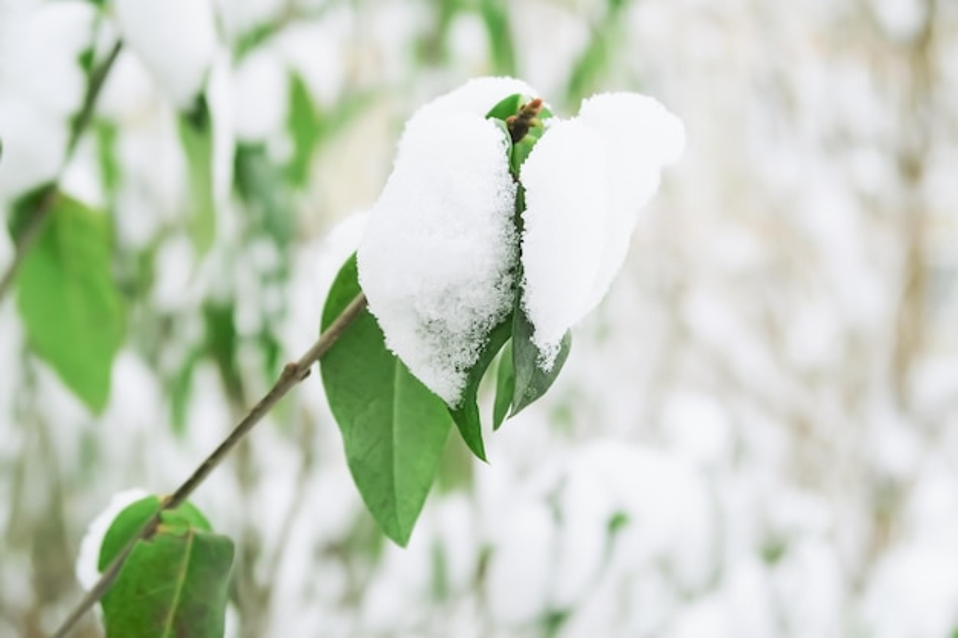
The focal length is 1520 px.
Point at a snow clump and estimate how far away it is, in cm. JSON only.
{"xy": [443, 237], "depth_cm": 24.2}
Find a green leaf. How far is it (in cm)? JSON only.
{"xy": [381, 415], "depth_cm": 28.0}
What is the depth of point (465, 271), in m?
0.24
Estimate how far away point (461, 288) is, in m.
0.24
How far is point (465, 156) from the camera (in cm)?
24.3
